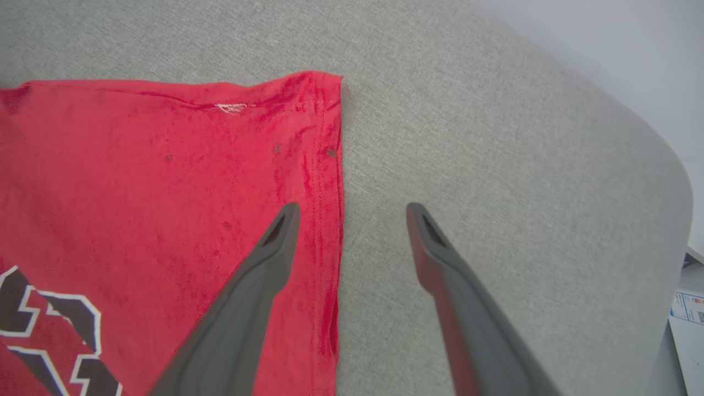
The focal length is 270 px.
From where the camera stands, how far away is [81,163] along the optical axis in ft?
0.568

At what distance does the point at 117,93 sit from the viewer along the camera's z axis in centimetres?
18.0

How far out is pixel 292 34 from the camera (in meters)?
0.206

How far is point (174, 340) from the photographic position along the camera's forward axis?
0.559ft

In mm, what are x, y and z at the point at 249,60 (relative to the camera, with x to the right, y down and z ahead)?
(-74, -98, 197)

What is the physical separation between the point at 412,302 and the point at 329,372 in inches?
2.95

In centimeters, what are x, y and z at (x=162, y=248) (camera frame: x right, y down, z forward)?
(-12.4, 3.6, 17.4)

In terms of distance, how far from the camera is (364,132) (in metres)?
0.202

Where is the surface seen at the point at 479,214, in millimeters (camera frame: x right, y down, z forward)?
(101, 16, 208)

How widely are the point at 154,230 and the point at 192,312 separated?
60mm

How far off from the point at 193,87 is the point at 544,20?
436 mm

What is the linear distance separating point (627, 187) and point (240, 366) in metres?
0.342

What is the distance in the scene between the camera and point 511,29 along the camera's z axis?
9.88 inches

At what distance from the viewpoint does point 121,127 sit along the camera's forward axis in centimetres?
17.8

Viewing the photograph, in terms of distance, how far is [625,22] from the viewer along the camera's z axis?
11.80 inches

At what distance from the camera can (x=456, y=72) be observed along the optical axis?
0.225m

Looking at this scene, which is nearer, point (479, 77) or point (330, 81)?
point (330, 81)

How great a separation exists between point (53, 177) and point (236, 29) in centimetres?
16.3

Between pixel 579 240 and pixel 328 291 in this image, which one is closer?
pixel 328 291

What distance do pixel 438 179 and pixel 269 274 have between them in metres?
0.163
